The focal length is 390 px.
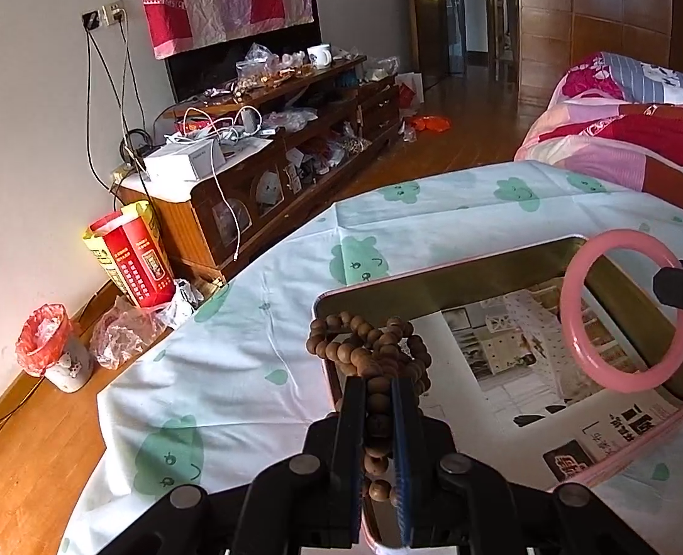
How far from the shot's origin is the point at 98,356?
1.038 m

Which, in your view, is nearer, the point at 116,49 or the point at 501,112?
the point at 116,49

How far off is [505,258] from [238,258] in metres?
1.115

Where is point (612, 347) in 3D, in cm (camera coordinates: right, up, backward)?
(17.9, -4.6, -20.8)

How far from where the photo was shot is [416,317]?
0.849 feet

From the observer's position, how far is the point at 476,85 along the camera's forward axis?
325.5 centimetres

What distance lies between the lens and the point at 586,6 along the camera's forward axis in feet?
6.017

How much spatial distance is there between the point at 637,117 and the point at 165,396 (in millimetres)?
967

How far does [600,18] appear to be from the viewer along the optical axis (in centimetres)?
182.3

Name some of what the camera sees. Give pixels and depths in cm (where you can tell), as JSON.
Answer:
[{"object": "cluttered wooden cabinet", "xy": [270, 170], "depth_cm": 130.7}, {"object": "printed paper sheet", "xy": [527, 358], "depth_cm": 22.0}, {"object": "open pink tin", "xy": [641, 437]}]

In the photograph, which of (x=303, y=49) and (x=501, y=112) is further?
(x=501, y=112)

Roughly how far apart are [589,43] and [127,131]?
2.933 meters

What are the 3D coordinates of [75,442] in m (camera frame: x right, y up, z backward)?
(-0.809, -0.477, -0.876)

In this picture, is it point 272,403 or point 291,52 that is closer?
point 272,403

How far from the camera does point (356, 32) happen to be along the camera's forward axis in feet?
6.821

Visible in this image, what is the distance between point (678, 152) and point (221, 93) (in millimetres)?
1398

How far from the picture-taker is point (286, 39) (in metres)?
1.509

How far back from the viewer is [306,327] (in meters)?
0.264
